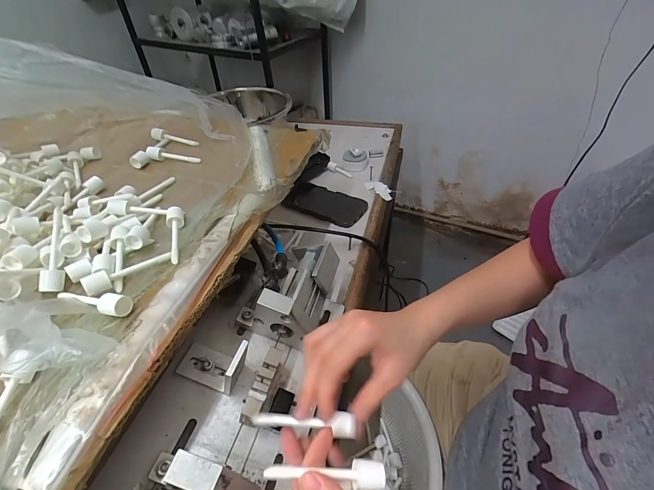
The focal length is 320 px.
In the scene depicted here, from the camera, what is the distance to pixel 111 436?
0.721 ft

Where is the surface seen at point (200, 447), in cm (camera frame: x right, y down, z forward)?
(-11.8, 18.8, 29.5)

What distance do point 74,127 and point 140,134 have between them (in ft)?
0.422

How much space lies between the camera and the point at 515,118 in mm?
1165

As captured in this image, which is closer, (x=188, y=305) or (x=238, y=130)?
(x=188, y=305)

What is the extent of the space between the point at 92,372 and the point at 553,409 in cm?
32.1

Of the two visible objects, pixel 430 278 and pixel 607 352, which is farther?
pixel 430 278

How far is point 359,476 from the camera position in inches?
8.67

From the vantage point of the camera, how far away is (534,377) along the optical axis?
24.1 centimetres

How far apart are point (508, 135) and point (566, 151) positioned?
218mm

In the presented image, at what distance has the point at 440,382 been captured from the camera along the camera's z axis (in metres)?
0.500

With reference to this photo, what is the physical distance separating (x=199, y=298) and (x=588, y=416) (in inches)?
11.77

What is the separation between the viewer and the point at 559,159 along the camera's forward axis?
1.205 meters

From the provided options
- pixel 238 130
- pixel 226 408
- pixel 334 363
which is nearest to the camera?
pixel 334 363

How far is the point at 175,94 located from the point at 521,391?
1.779 ft

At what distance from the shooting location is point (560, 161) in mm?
1206

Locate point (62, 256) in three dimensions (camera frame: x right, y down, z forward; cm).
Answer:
(-26.2, 1.1, 31.4)

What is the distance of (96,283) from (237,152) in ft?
0.878

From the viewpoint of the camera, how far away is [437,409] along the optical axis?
48.7 cm

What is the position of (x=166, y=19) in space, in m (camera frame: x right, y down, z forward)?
(-0.664, -0.933, 1.312)

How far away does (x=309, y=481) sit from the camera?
0.211 m

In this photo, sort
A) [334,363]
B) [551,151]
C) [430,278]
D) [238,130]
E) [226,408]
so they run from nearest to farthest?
1. [334,363]
2. [226,408]
3. [238,130]
4. [551,151]
5. [430,278]

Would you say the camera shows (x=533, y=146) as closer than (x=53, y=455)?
No
